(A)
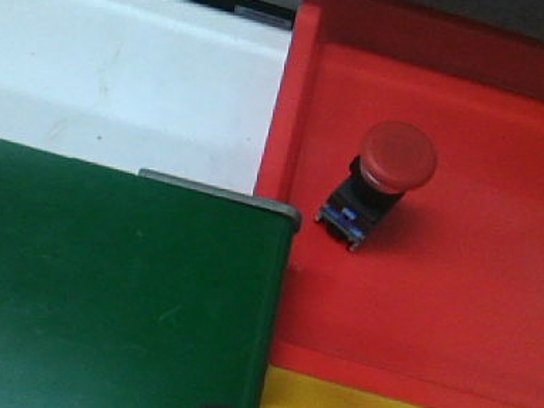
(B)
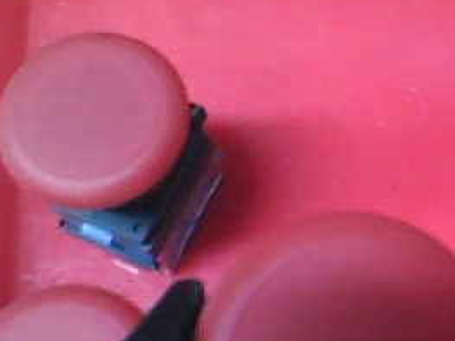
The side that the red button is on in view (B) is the left.
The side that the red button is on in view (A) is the right.
